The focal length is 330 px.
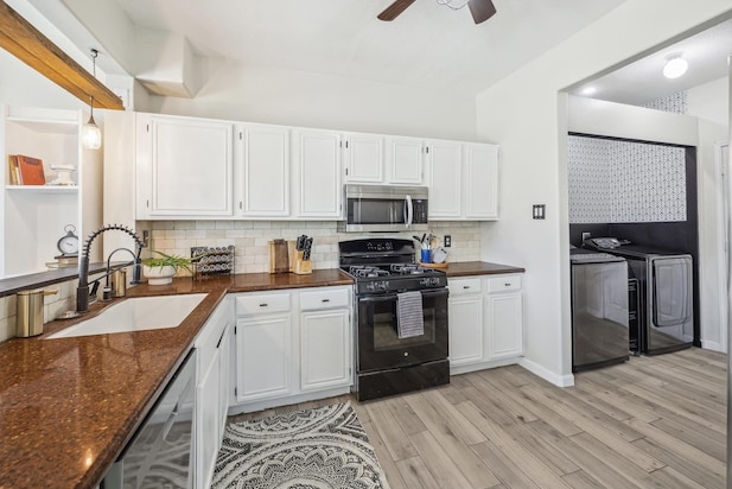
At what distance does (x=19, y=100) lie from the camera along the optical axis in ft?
7.90

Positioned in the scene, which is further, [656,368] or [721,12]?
[656,368]

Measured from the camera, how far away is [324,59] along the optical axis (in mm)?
2861

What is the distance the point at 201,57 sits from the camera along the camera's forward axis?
2.82 meters

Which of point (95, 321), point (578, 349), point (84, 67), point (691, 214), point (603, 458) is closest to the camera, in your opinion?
point (95, 321)

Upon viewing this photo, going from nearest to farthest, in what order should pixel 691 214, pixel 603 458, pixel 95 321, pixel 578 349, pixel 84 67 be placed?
1. pixel 95 321
2. pixel 603 458
3. pixel 84 67
4. pixel 578 349
5. pixel 691 214

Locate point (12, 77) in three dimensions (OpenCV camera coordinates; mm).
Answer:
(-2520, -1190, 2386)

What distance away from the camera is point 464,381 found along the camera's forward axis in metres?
2.78

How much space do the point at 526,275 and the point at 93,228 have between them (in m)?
3.47

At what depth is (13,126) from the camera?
2.26m

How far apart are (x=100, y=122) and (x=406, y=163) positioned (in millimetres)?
2344

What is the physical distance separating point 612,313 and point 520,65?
243 centimetres

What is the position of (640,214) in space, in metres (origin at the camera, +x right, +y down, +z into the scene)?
(3.25, -0.36, 3.85)

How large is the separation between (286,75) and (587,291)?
3358 millimetres

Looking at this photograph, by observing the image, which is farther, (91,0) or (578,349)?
(578,349)

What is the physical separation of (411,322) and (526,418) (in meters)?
1.00

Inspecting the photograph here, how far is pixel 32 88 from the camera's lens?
244cm

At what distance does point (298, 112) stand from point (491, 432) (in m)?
2.98

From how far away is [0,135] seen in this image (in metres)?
2.21

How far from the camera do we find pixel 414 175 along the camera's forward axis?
3035 millimetres

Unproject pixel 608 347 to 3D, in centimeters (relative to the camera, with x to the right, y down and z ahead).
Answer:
(223, 94, 298)

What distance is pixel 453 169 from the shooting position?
317 centimetres

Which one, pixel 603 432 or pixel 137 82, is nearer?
pixel 603 432
